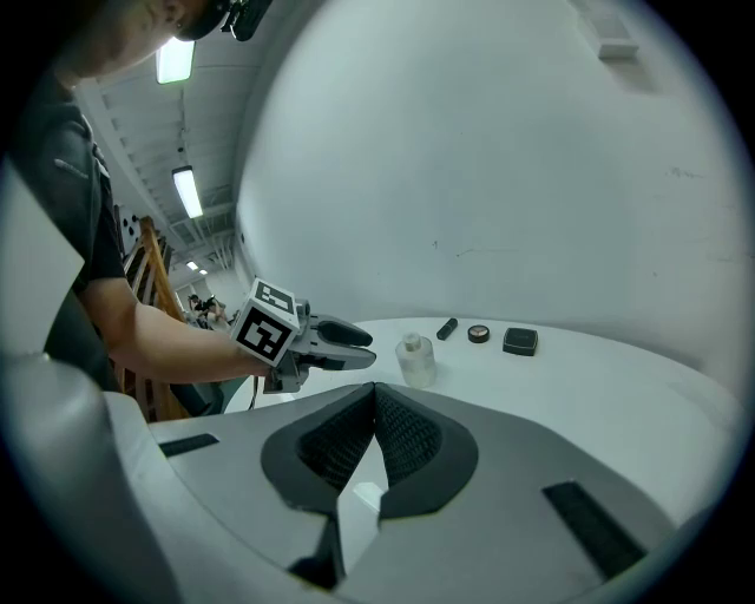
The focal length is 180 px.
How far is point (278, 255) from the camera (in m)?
1.359
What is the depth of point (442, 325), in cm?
47.8
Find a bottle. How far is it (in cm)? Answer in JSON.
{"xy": [414, 358], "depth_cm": 29.6}
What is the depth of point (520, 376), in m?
0.246
